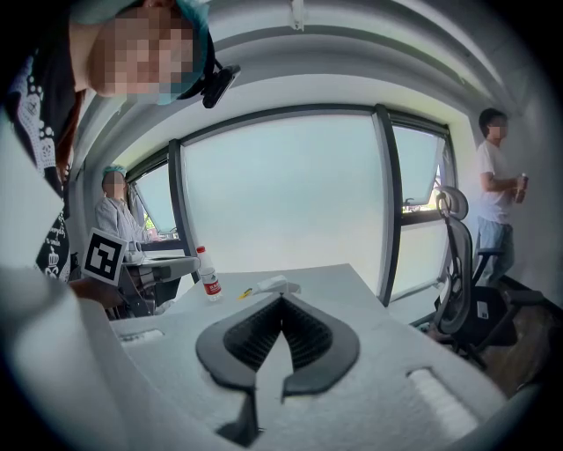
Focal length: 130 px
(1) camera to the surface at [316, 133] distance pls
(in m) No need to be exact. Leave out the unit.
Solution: 0.84
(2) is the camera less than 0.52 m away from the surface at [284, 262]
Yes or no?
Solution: no
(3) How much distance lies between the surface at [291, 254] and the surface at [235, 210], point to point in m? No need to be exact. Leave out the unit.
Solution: 0.54
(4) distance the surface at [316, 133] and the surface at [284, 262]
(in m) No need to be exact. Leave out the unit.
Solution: 1.01
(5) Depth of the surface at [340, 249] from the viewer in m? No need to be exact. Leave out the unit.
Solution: 0.97
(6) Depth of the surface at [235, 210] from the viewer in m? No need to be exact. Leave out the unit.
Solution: 0.97
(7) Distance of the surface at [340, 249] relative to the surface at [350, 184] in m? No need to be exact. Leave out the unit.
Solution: 0.50
